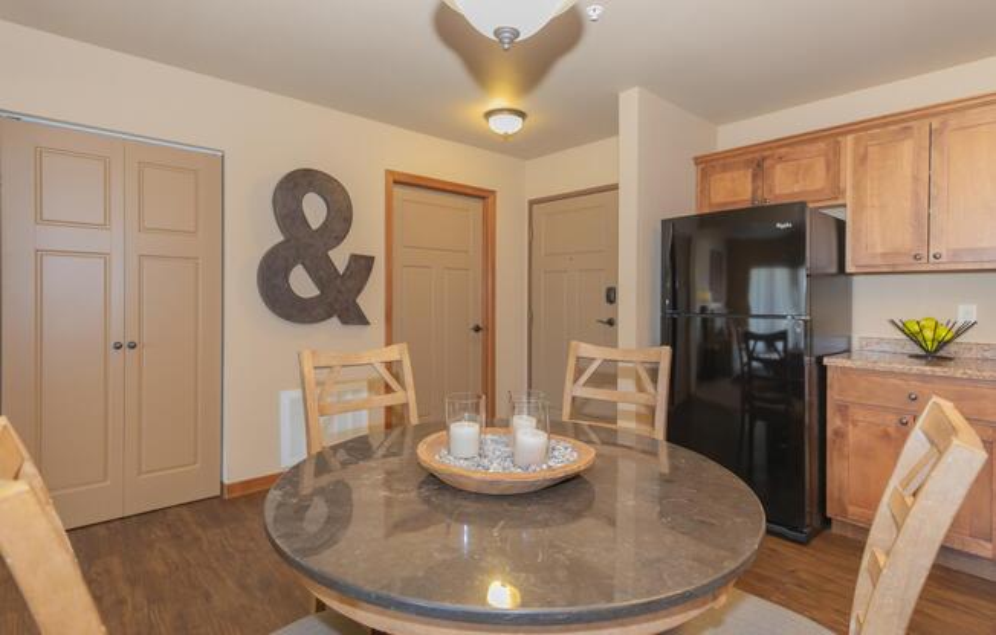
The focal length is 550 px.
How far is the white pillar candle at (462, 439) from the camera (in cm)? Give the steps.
Edge pixels: (465, 420), (465, 458)
Actual span ≈ 8.8 cm
Span in pixels = 458 - 420 = 38 px
Distance = focal length · actual span / span in pixels = 550 · 8.8 / 38 = 127.4 cm
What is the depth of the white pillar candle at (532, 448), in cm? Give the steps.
Edge pixels: (528, 427), (528, 468)
Actual span ≈ 9.0 cm
Span in pixels = 468 - 427 = 41 px
Distance = focal length · actual span / span in pixels = 550 · 9.0 / 41 = 120.7 cm
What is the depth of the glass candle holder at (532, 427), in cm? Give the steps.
Edge pixels: (527, 393), (529, 469)
Actual span ≈ 16.8 cm
Span in pixels = √((529 - 527)² + (469 - 393)²) = 76 px
Distance = focal length · actual span / span in pixels = 550 · 16.8 / 76 = 121.6 cm
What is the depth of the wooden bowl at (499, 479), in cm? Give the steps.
Edge pixels: (416, 459), (592, 465)
Actual span ≈ 35.5 cm
Span in pixels = √((592 - 416)² + (465 - 459)²) = 176 px
Distance = focal length · actual span / span in pixels = 550 · 35.5 / 176 = 110.9 cm
